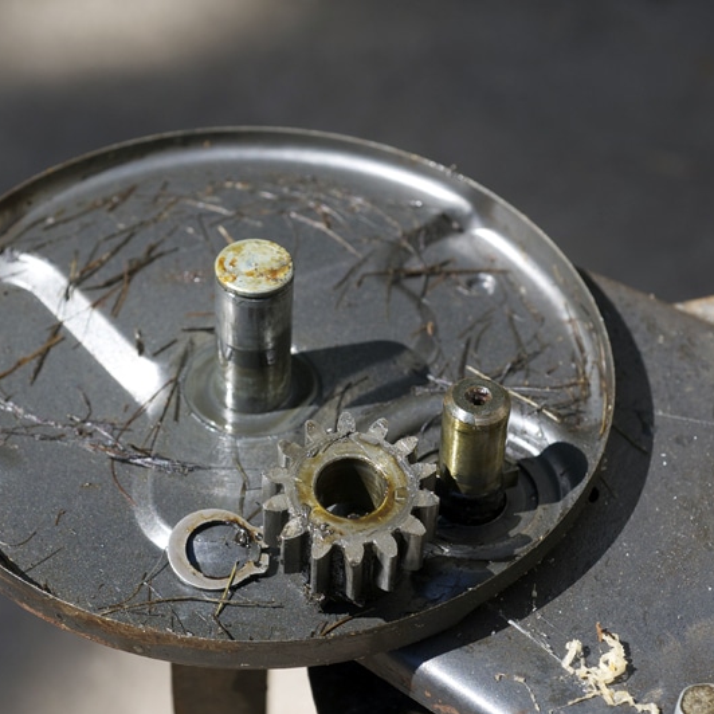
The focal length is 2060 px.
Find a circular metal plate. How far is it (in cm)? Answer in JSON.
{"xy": [141, 424], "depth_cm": 40.0}
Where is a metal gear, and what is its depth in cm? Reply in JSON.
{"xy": [349, 509], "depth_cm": 38.1}
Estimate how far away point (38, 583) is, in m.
0.372
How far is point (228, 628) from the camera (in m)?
0.365
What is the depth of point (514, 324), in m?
0.418
